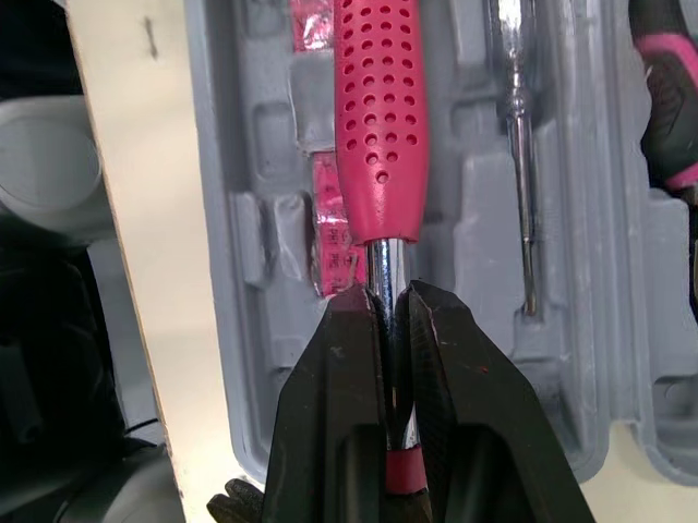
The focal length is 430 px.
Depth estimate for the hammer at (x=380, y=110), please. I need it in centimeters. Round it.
Somewhere near 10 cm.
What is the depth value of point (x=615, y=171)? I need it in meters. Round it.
0.12 m or so.
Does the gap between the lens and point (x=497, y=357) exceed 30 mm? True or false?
true
